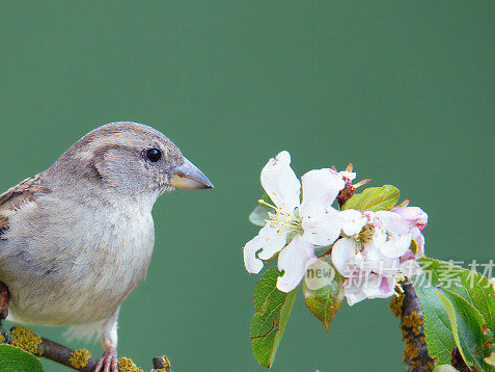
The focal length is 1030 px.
The camera is separated from the apple blossom at column 295, row 218 by 301 mm.
